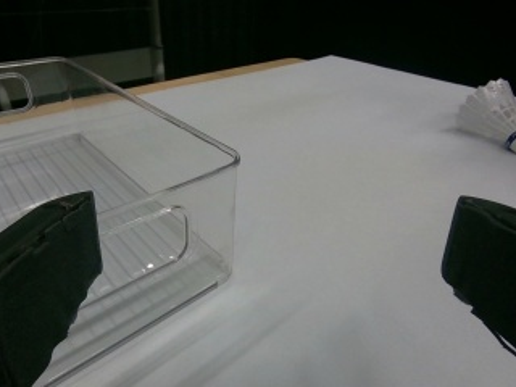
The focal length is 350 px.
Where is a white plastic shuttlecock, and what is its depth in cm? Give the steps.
Location: (489, 116)
Endpoints: (475, 91), (511, 150)
Span in pixels = sqrt((511 - 475)**2 + (150 - 91)**2) = 69 px
Physical span ~ 7.3 cm
Depth = focal length * physical span / span in pixels = 350 * 7.3 / 69 = 37.0 cm
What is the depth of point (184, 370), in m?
0.159
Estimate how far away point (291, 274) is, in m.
0.211
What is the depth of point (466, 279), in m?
0.081
